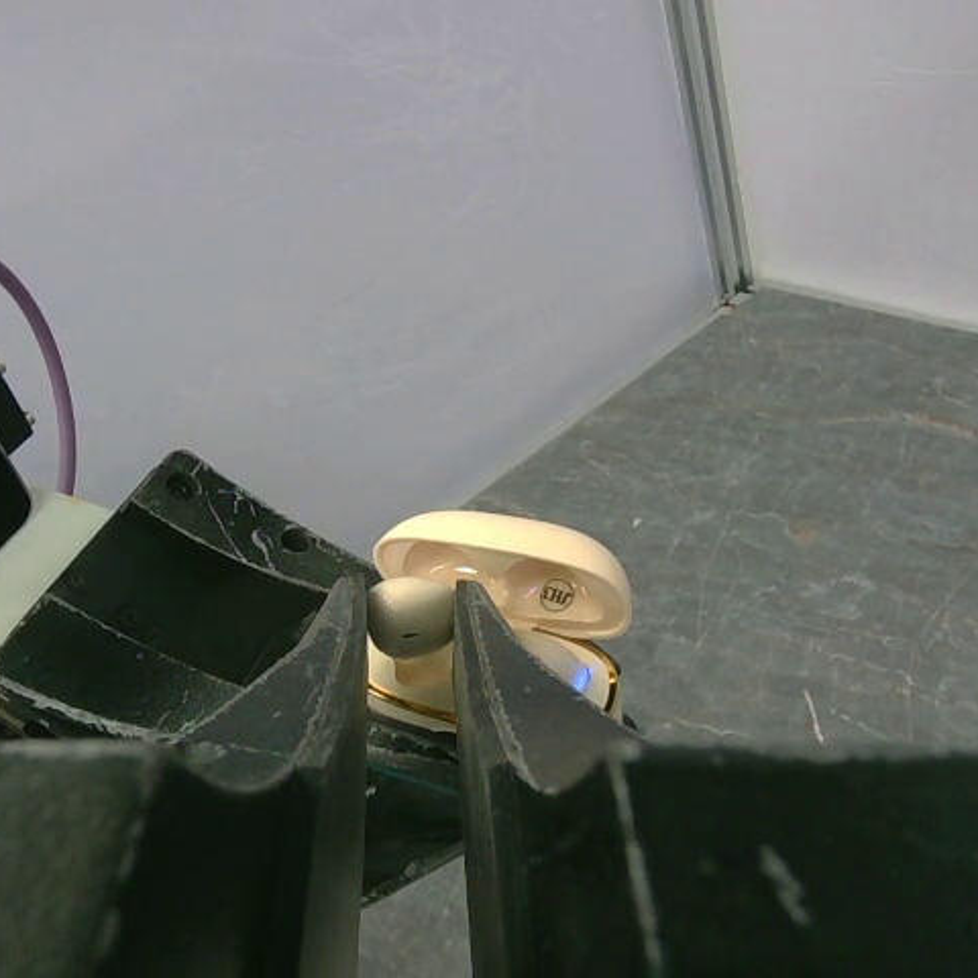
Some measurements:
The gap from the gripper tips to the white earbud at pixel [410, 610] is around 0.009 metres.
